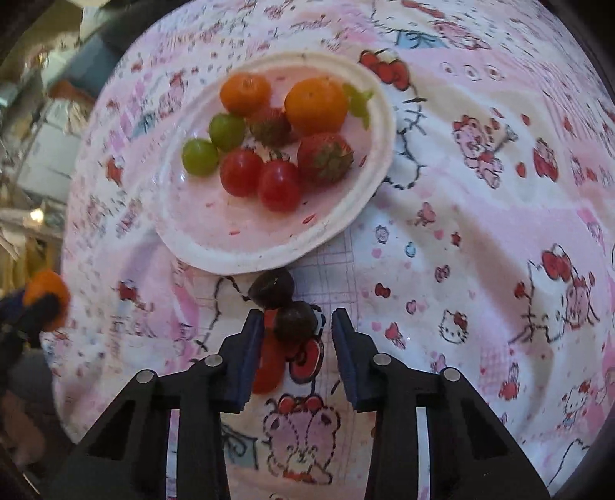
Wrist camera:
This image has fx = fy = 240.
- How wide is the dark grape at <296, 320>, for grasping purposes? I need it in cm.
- 2.5 cm
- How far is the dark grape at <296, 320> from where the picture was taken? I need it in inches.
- 4.9 in
